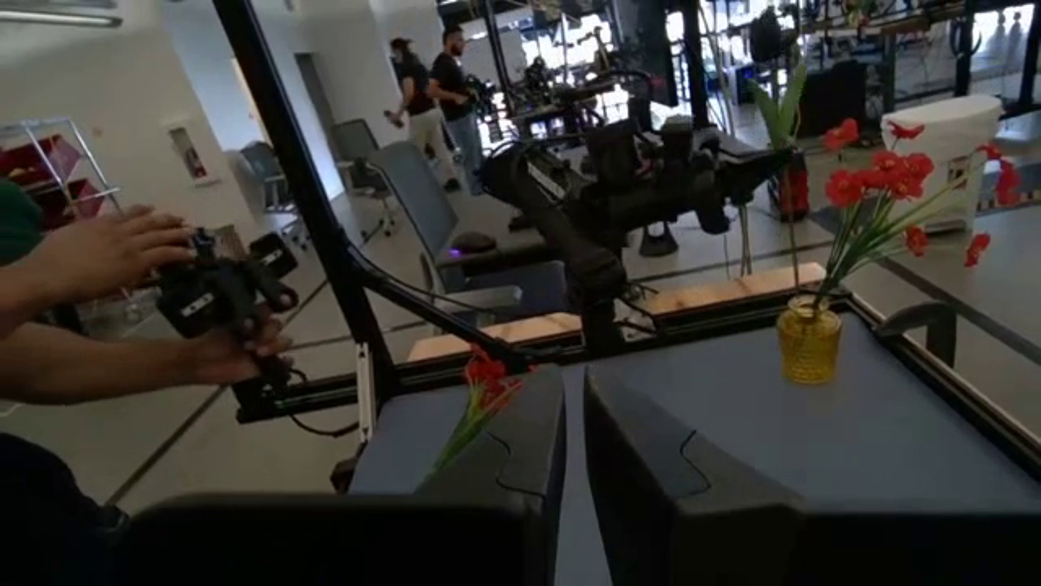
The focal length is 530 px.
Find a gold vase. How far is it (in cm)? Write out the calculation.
Location: (807, 327)
Edge pixels: (808, 297), (808, 383)
Apparent size = 383 - 297 = 86 px
Physical size ≈ 11.0 cm
Distance = focal length × physical size / apparent size = 530 × 11.0 / 86 = 67.8 cm
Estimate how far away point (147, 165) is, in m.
4.618
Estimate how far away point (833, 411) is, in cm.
61.9
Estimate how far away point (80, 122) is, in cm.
430.1
